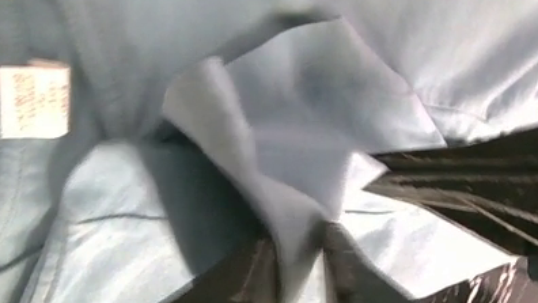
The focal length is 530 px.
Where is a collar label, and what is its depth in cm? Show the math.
Location: (30, 83)
Edges: (33, 60), (33, 139)
Apparent size = 139 - 60 = 79 px
Real size ~ 2.6 cm
Distance from the camera = focal length * real size / apparent size = 530 * 2.6 / 79 = 17.4 cm
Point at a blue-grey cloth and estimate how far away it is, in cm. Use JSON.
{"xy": [277, 154], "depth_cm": 23.1}
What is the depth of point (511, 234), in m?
0.214
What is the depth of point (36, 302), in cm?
21.2
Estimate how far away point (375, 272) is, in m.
0.100
